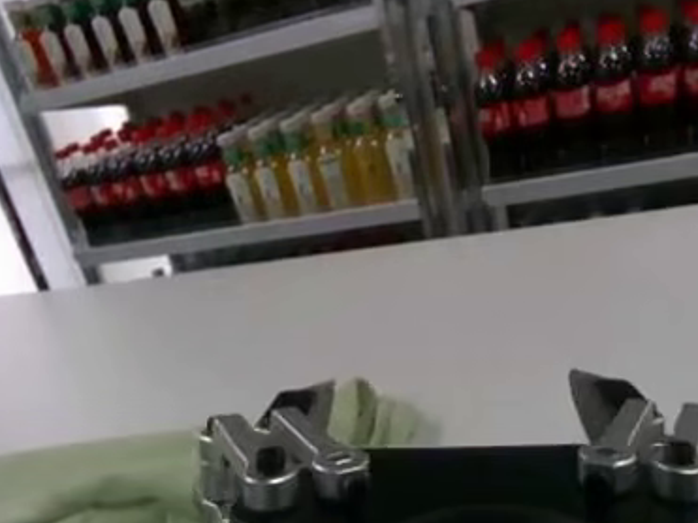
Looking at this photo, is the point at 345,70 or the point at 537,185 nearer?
the point at 537,185

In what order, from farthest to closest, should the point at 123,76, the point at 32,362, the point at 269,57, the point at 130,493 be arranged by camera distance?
the point at 269,57 → the point at 123,76 → the point at 32,362 → the point at 130,493

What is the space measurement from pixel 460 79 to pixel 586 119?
24.9 cm

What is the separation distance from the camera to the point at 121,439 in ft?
1.560

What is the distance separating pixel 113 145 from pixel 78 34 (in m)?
0.241

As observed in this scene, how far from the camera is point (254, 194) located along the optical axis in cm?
133.9

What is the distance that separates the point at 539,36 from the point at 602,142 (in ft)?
0.785

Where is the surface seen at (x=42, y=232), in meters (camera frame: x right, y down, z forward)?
(-1.129, -0.109, 2.506)

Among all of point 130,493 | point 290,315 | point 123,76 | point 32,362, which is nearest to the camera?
point 130,493

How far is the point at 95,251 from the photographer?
1.534 meters

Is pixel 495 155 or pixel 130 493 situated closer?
pixel 130 493

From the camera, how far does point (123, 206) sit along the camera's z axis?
147.5 centimetres

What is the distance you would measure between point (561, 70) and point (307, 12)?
497mm

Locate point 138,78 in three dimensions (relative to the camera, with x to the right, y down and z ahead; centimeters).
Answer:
(-42.3, -37.4, 134.1)

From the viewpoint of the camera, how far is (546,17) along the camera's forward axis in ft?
4.094

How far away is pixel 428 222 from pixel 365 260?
0.407 metres

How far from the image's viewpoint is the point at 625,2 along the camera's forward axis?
46.72 inches

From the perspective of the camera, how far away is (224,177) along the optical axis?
1.359 meters

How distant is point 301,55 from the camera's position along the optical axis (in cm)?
150.7

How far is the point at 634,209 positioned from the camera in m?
1.176

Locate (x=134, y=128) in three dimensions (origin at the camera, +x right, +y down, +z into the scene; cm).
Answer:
(-51.8, -32.6, 161.7)

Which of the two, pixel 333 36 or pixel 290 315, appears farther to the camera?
pixel 333 36

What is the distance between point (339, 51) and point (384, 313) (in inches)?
41.35
